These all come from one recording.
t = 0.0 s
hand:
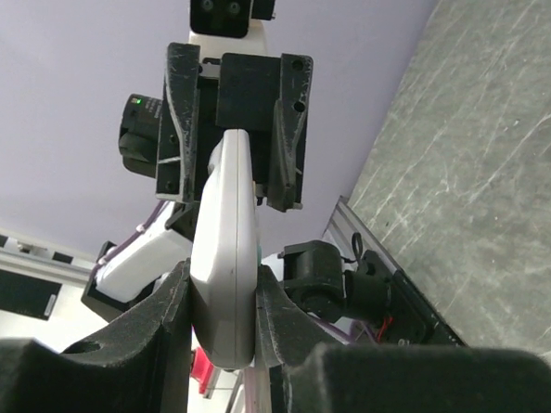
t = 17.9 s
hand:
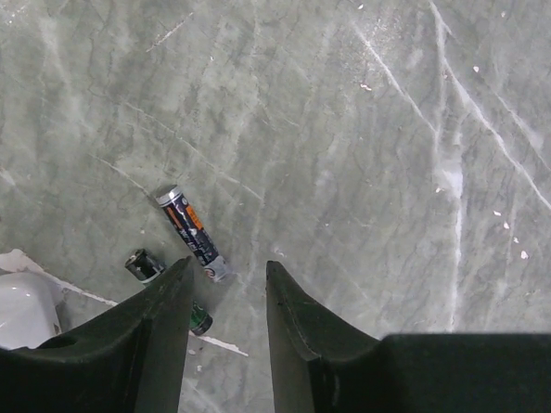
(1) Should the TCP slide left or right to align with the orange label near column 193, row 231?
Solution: left
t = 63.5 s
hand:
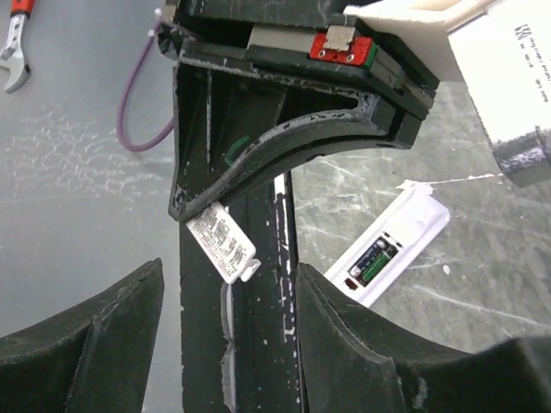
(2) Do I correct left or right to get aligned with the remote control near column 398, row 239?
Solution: right
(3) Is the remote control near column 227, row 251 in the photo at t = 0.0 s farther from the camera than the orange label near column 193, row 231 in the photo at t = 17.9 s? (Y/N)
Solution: N
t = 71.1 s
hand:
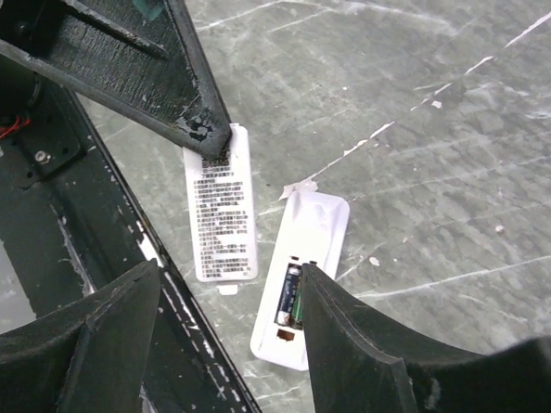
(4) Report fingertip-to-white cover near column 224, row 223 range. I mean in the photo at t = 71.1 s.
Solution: roughly 0.7 inches
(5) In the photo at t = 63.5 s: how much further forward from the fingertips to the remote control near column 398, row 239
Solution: roughly 5.5 inches
